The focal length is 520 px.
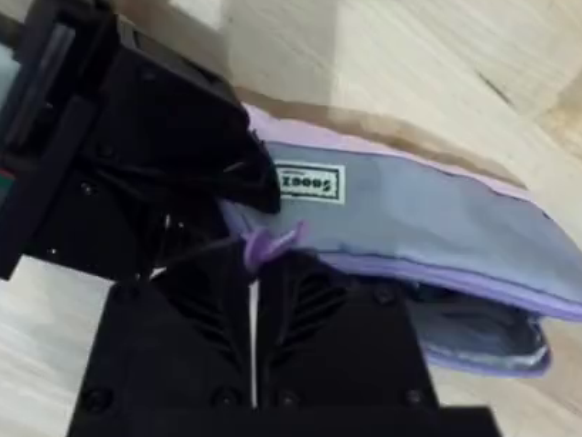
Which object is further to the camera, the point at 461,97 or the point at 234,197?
the point at 461,97

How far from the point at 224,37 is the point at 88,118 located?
141mm

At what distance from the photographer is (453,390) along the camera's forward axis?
0.401 m

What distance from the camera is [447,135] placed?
1.029 ft

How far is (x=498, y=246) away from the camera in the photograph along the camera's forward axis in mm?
250

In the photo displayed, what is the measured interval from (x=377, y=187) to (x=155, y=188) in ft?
0.375

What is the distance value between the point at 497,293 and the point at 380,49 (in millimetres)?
141

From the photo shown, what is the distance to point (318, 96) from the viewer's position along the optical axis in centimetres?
29.5

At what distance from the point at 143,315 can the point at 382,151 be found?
0.563ft

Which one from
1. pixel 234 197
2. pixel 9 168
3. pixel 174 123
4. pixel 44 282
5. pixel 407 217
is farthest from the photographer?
pixel 44 282

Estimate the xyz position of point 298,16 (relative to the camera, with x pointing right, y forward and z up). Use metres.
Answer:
(0.003, 0.275, 0.107)

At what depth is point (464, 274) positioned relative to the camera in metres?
0.237

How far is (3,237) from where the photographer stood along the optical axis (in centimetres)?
16.4

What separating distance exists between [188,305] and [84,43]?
8.5cm

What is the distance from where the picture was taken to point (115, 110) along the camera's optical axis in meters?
0.167

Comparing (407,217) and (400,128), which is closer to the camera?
(407,217)

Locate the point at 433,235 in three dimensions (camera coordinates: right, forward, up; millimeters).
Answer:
(65, 245, -8)

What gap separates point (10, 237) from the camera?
16.5 cm

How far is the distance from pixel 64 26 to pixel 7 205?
0.059m

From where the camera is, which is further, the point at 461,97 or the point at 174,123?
the point at 461,97

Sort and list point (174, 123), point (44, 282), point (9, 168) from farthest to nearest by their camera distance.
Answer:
point (44, 282) → point (174, 123) → point (9, 168)

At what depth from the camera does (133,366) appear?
0.131 metres

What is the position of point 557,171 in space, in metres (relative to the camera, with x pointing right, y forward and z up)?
(0.162, 0.332, 0.029)
